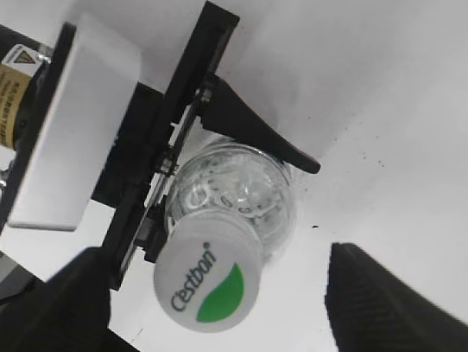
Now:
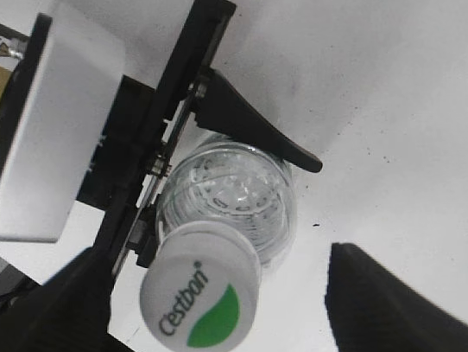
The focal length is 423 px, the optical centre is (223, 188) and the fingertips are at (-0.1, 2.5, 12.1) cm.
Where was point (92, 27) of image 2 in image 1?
[113, 35]
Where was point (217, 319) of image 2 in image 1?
[223, 295]
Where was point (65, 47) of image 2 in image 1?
[88, 52]
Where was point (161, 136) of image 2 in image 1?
[168, 139]
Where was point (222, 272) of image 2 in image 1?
[229, 252]
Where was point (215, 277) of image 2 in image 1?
[222, 256]
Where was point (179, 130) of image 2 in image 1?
[185, 133]
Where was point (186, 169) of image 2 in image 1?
[193, 167]
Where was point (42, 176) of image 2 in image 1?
[65, 168]
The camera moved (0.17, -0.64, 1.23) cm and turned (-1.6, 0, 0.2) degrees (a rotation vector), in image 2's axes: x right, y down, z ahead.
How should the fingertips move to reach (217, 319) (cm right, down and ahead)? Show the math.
Same point in image 1: (223, 295)
Lens distortion: small
With the camera's turn undone = (223, 295) rotated by (1.6, 0, -0.2) degrees = (223, 283)
Shift in y = 283 - 319 = -36 px
Pixels from centre = 283 - 188 = 95 px
Depth = (focal length × move down - pixels from centre × move ahead) / shift = (423 × (-0.64) - 95 × 1.23) / (-36) = (-270.72 - 116.85) / (-36) = -387.57 / (-36) = 10.8 cm
Right of the camera = (x - centre x) × depth / focal length = (217 - 223) × 10.8 / 423 = -0.2 cm
Down from the camera = (y - centre y) × depth / focal length = (319 - 188) × 10.8 / 423 = 3.3 cm
From the fingertips = (right, down, depth) - fingertips = (-0.2, 3.3, 10.8) - (-0.1, 2.5, 12.1) = (-0.1, 0.8, -1.3) cm
Between the fingers? yes
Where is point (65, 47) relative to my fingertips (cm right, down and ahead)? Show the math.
Same point in image 1: (88, 52)
Lens distortion: small
With the camera's turn undone = (88, 52) rotated by (1.6, 0, -0.2) degrees = (86, 39)
Shift in x = 86 - 65 = 21 px
Pixels from centre = 86 - 223 = -137 px
Depth = (focal length × move right - pixels from centre × move ahead) / shift = (423 × 0.17 - (-137) × 1.23) / 21 = (71.91 - (-168.51)) / 21 = 240.42 / 21 = 11.4 cm
Right of the camera = (x - centre x) × depth / focal length = (65 - 223) × 11.4 / 423 = -4.3 cm
Down from the camera = (y - centre y) × depth / focal length = (47 - 188) × 11.4 / 423 = -3.8 cm
From the fingertips = (right, down, depth) - fingertips = (-4.3, -3.8, 11.4) - (-0.1, 2.5, 12.1) = (-4.2, -6.3, -0.7) cm
Between the fingers? no
